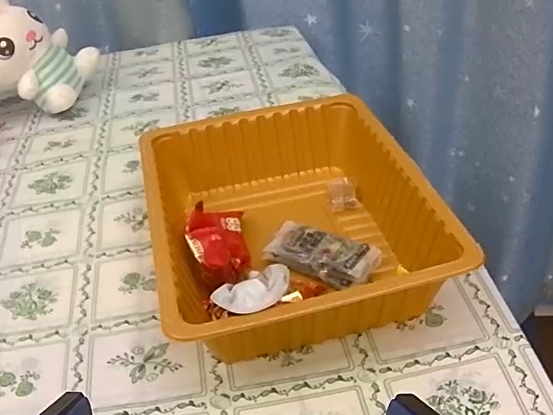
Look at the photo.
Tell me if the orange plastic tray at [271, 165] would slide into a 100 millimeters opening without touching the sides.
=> No
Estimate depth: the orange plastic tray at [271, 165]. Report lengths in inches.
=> 23.1 inches
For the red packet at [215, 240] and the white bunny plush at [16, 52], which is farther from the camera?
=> The white bunny plush
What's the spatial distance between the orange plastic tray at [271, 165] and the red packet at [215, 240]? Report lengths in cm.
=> 15.7 centimeters
